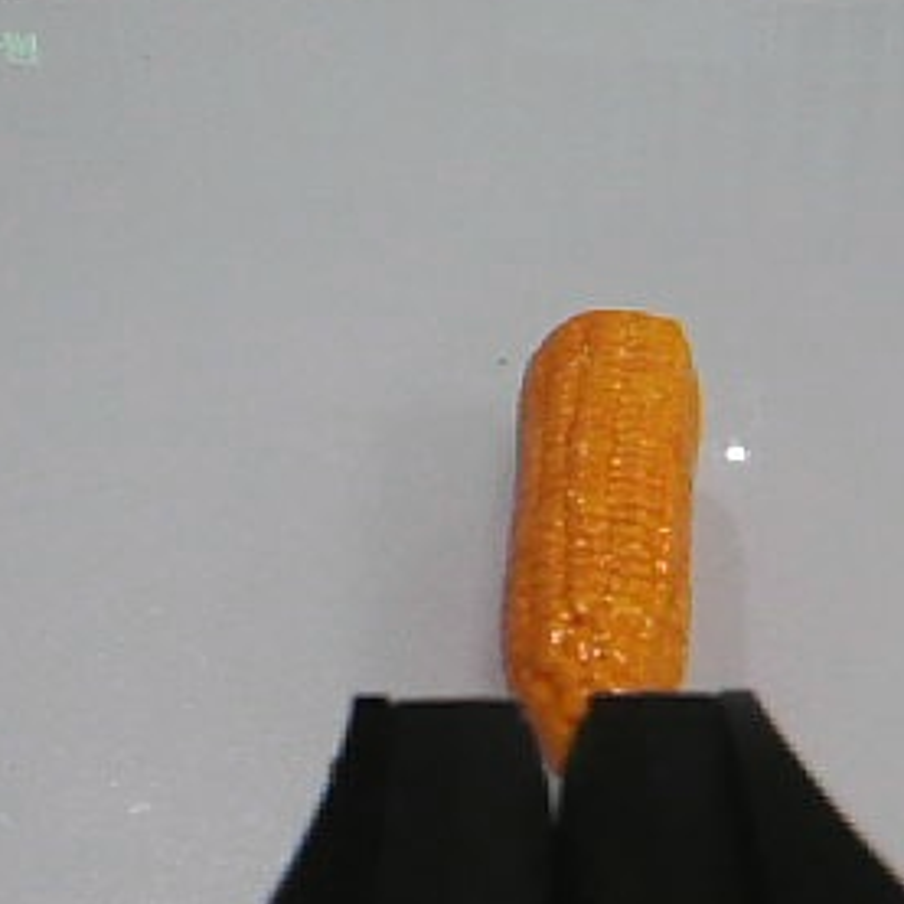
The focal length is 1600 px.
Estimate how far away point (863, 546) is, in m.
0.387
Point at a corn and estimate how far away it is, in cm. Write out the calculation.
Location: (605, 514)
Endpoints: (510, 537), (689, 546)
Span in pixels = sqrt((689 - 510)^2 + (546 - 537)^2) = 179 px
Real span ≈ 3.7 cm
Depth = focal length * real span / span in pixels = 1600 * 3.7 / 179 = 33.1 cm
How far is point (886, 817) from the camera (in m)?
0.316
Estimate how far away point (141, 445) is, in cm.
42.1
